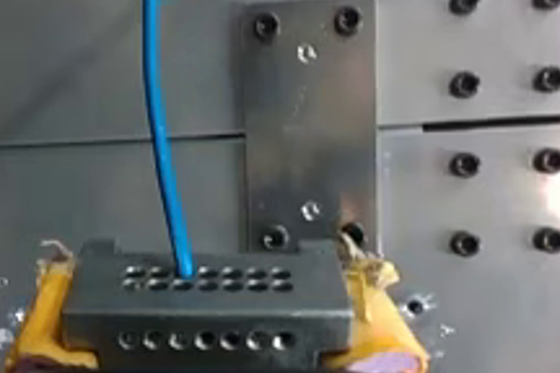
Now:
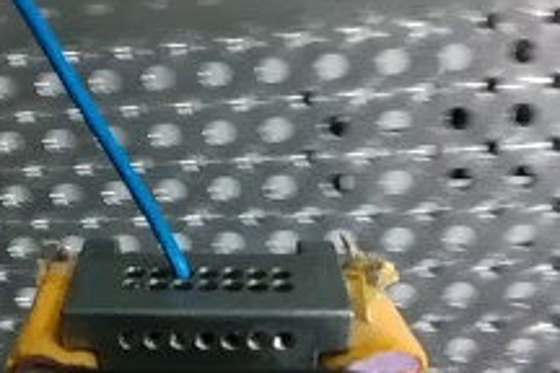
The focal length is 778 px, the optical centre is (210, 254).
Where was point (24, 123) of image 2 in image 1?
out of view
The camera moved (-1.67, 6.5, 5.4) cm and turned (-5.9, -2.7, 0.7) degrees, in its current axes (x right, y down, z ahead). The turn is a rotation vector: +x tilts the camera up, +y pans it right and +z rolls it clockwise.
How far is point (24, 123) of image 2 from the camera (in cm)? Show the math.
In image 1: out of view, so can't triangulate
Depth by eye ≈ 29.1 cm
